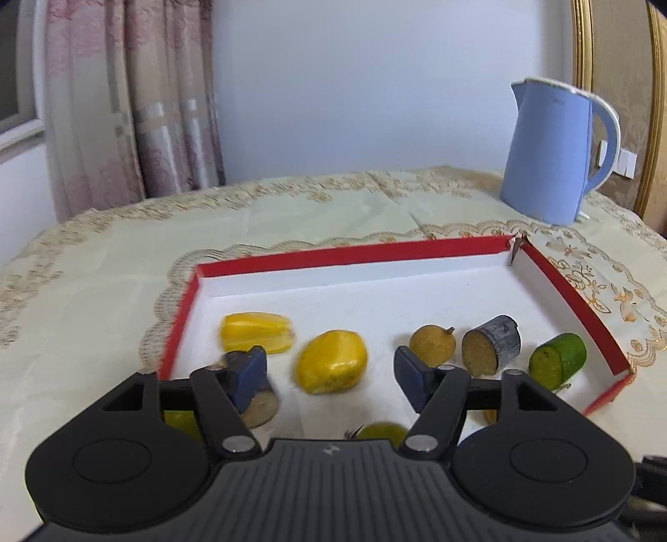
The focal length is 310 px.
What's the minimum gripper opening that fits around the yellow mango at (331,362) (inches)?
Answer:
1.8 inches
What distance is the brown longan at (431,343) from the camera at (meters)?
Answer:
0.189 meters
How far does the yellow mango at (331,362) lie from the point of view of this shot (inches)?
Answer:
7.0 inches
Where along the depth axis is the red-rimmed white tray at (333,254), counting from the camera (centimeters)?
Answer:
26.6 centimeters
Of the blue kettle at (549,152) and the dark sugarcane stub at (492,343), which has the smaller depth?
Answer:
the dark sugarcane stub
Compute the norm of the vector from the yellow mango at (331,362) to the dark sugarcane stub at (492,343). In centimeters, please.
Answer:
10.0 centimeters
